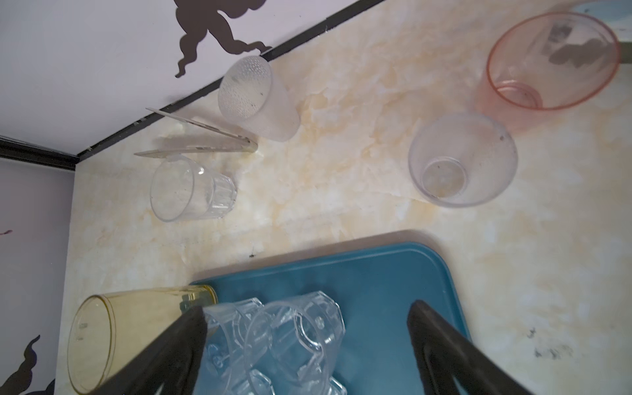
Question: Test item: indicate whether the tray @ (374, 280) is located left or right of the gripper.
Answer: Right

Question: which direction should the robot hand go, and how much, to face the frosted tumbler @ (262, 93) straight on
Answer: 2.2 inches to the left / 2.6 inches up

Question: How far ahead of the fingertips is the frosted tumbler @ (262, 93), measured along the gripper's pointing direction?
Answer: 8.4 inches

